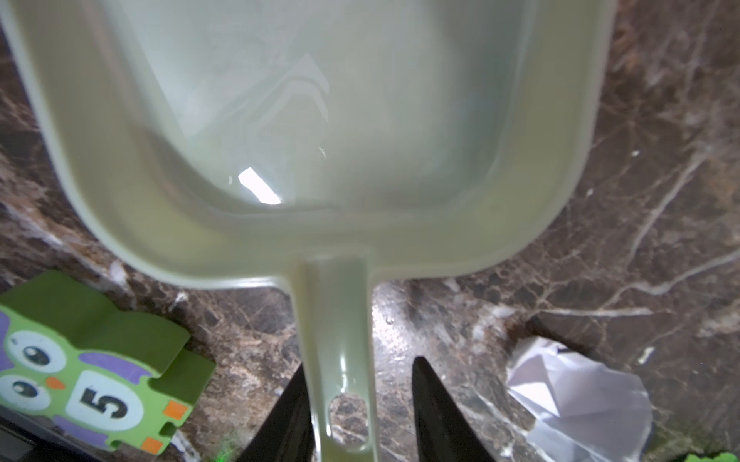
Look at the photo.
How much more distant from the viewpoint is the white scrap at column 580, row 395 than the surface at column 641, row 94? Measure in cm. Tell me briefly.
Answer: 2.9 cm.
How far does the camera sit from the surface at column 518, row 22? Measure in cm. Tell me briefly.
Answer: 6.9 cm, roughly.
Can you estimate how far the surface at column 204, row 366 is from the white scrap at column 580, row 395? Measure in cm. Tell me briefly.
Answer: Just about 15.5 cm.
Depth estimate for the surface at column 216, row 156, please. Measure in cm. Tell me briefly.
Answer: Roughly 8.0 cm from the viewpoint.
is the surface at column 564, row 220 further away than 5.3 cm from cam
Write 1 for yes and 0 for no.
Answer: 1
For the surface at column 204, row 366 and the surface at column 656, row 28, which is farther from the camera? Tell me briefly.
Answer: The farther one is the surface at column 204, row 366.
